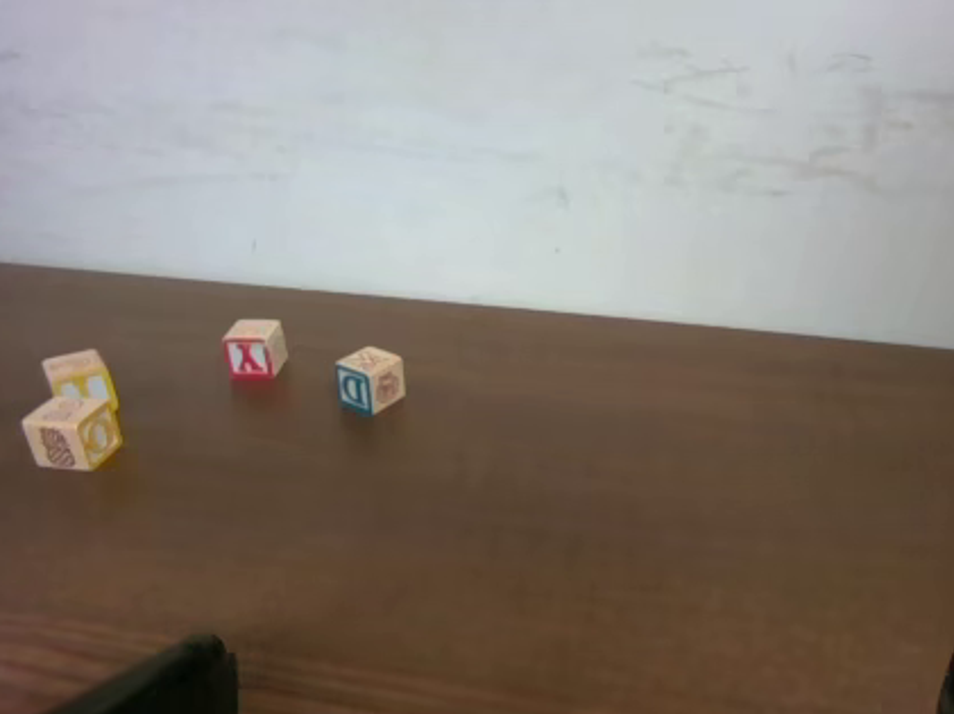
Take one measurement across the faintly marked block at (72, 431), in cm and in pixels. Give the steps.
True span: about 3.8 cm
Edge pixels: (72, 397), (72, 468)
Span in pixels = 468 - 397 = 71 px
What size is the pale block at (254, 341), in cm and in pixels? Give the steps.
True span: about 3.8 cm
Edge pixels: (254, 320), (254, 377)
Span in pixels = 377 - 320 = 57 px
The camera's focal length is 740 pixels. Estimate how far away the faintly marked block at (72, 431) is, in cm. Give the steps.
Distance from the camera = focal length * true span / span in pixels = 740 * 3.8 / 71 = 39.6 cm
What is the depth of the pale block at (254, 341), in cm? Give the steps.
Distance from the camera = focal length * true span / span in pixels = 740 * 3.8 / 57 = 49.3 cm
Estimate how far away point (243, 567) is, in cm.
34.5
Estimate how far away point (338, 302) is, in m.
0.62
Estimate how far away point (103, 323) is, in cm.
56.2
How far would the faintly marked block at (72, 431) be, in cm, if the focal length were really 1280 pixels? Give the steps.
Distance from the camera = focal length * true span / span in pixels = 1280 * 3.8 / 71 = 68.5 cm
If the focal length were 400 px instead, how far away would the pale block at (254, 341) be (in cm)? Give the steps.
Distance from the camera = focal length * true span / span in pixels = 400 * 3.8 / 57 = 26.7 cm
